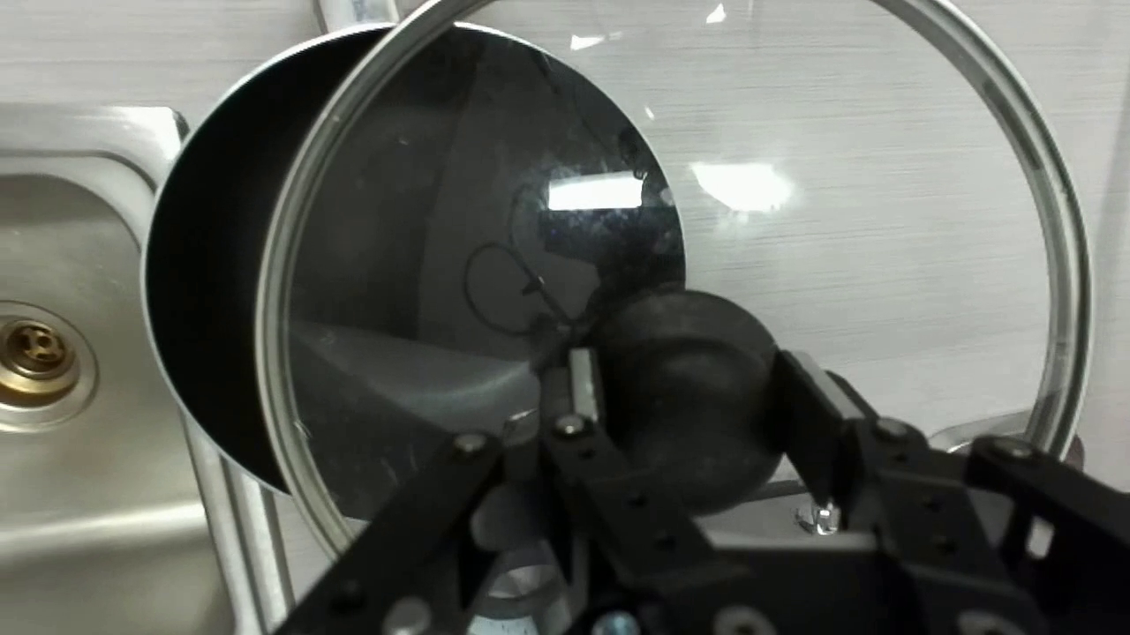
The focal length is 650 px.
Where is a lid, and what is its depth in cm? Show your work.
Location: (570, 155)
Opposite edges: (261, 293), (1069, 182)
Apparent size = √((1069 - 261)² + (293 - 182)²) = 816 px
Physical size ≈ 24.7 cm
Depth = focal length · physical size / apparent size = 650 · 24.7 / 816 = 19.7 cm
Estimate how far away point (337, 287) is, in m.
0.20
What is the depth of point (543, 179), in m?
0.20
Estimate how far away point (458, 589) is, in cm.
10.4
